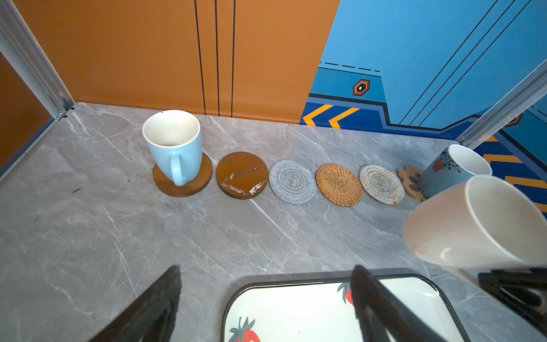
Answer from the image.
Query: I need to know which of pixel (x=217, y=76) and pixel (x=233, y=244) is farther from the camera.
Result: pixel (x=217, y=76)
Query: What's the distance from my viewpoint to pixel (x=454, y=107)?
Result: 576 millimeters
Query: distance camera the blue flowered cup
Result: 388 millimeters
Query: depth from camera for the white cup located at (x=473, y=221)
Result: 173 millimeters
